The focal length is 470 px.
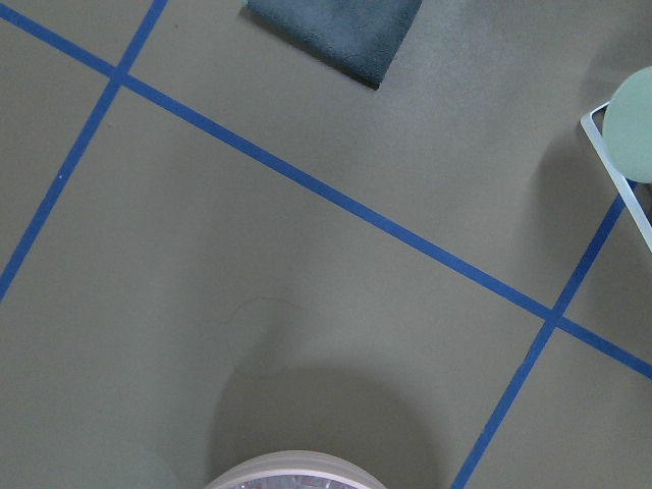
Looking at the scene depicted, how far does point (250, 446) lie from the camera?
0.383 metres

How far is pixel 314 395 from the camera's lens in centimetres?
38.2

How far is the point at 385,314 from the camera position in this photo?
380 millimetres

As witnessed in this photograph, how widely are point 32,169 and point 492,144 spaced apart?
1.210ft

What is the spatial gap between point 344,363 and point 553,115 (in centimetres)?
26.0

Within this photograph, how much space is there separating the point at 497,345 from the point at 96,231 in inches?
13.23

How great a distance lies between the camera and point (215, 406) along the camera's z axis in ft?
1.253

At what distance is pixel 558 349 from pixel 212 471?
0.977ft

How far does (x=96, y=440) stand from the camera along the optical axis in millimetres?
382

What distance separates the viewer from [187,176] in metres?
0.377

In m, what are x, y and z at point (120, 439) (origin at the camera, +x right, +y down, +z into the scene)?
(-0.168, 0.160, 0.382)

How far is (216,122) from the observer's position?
0.376 metres

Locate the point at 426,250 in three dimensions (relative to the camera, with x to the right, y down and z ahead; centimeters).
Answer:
(8.0, 0.6, 37.9)

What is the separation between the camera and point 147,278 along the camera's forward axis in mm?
379

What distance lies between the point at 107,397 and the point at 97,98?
0.241m

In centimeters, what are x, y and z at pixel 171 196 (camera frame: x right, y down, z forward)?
(-12.5, -3.8, 37.7)

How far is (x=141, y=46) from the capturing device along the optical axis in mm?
374

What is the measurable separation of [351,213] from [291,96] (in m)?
0.105
